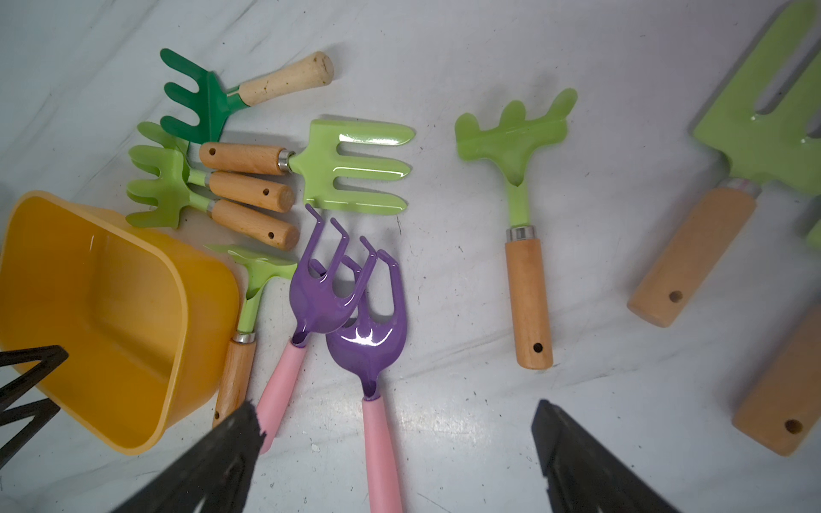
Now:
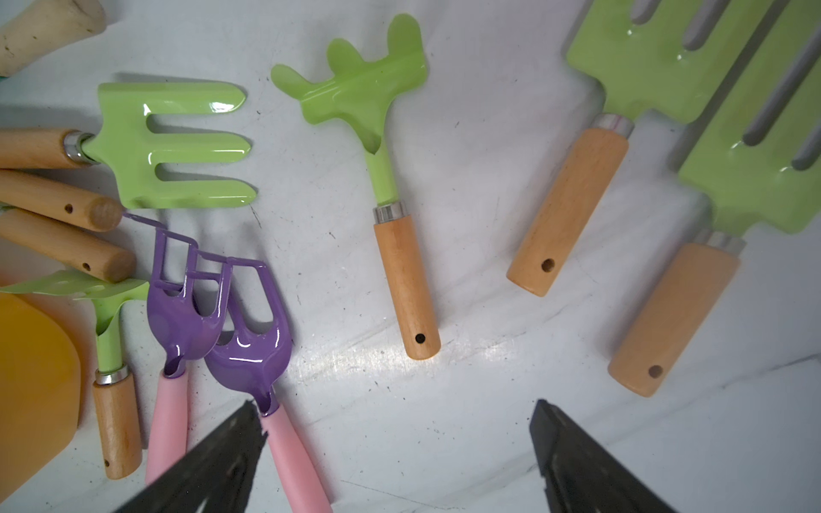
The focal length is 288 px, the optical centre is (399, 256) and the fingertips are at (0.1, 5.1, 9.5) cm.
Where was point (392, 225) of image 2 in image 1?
[526, 243]
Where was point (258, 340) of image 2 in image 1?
[376, 330]
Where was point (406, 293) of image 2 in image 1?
[530, 303]
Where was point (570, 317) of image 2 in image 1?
[687, 361]
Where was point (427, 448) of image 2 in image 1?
[516, 476]
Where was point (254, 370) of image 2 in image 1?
[367, 356]
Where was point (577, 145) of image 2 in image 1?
[704, 200]
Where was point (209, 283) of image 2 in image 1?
[346, 273]
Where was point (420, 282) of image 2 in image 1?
[543, 297]
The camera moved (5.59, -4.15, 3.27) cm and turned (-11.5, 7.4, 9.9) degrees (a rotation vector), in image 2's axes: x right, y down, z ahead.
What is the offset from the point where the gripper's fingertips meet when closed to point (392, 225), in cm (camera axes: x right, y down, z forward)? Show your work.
In image 1: (526, 243)
Lens distortion: small
With the camera's turn undone = (526, 243) rotated by (11.5, -7.4, -9.9) degrees = (479, 167)
Shift in x = 479 - 392 = 87 px
Pixels from centre = 479 - 399 = 80 px
Depth = (focal length · move right - pixels from centre · move ahead) / shift = (288 · 5.59 - 80 · 3.27) / 87 = (1609.92 - 261.6) / 87 = 1348.32 / 87 = 15.5 cm
Right of the camera = (x - centre x) · depth / focal length = (392 - 399) · 15.5 / 288 = -0.4 cm
Down from the camera = (y - centre y) · depth / focal length = (225 - 256) · 15.5 / 288 = -1.7 cm
Offset = (right, down, depth) - fingertips = (-0.4, -1.7, 15.5) - (0.1, 5.1, 9.5) = (-0.5, -6.8, 6.0) cm
Between the fingers? no
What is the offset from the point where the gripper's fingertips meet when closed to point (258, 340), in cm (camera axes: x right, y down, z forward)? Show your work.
In image 1: (376, 330)
Lens distortion: small
With the camera's turn undone = (376, 330) rotated by (11.5, -7.4, -9.9) degrees = (347, 277)
Shift in x = 347 - 258 = 89 px
Pixels from centre = 347 - 399 = -52 px
Depth = (focal length · move right - pixels from centre · move ahead) / shift = (288 · 5.59 - (-52) · 3.27) / 89 = (1609.92 - (-170.04)) / 89 = 1779.96 / 89 = 20.0 cm
Right of the camera ≈ -9.8 cm
Down from the camera ≈ 5.4 cm
Offset = (right, down, depth) - fingertips = (-9.8, 5.4, 20.0) - (0.1, 5.1, 9.5) = (-9.9, 0.3, 10.5) cm
Between the fingers? no
